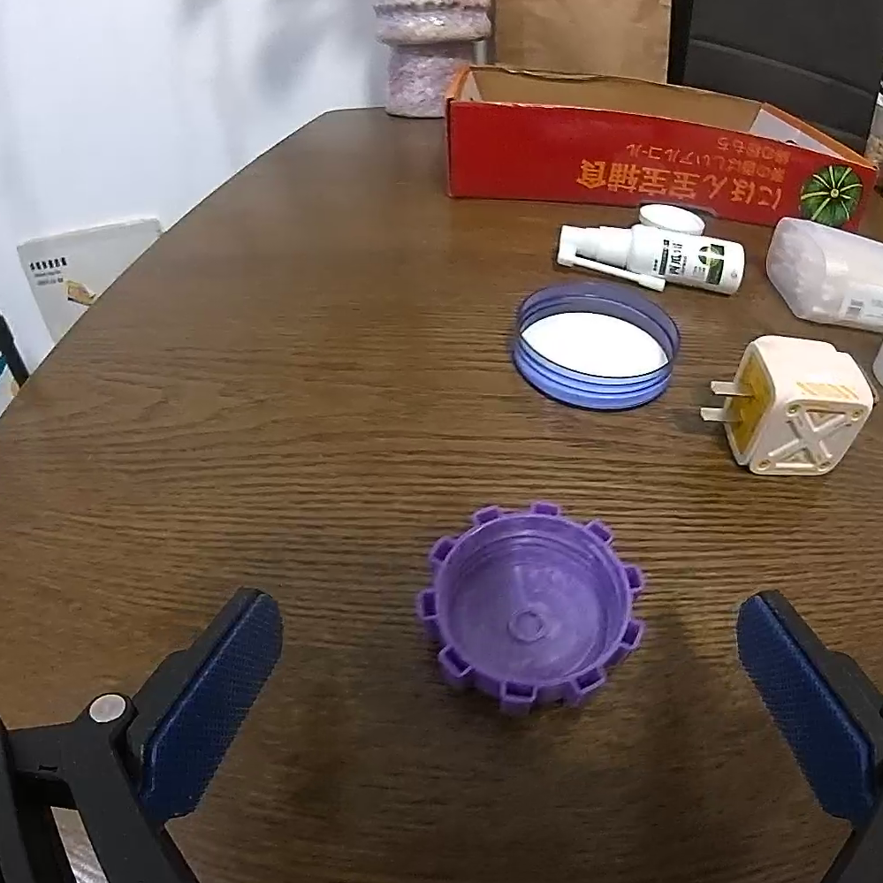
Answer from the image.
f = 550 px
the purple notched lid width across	5.1 centimeters.
